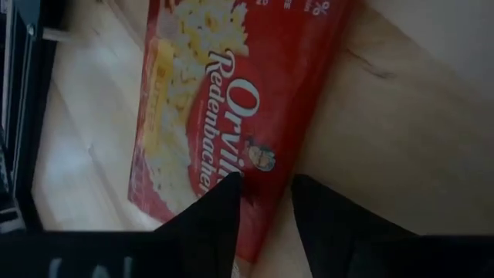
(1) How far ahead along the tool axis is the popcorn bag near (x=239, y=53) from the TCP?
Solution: 0.9 cm
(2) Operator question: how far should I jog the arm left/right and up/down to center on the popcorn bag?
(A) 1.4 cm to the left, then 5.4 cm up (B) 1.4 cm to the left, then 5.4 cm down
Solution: A
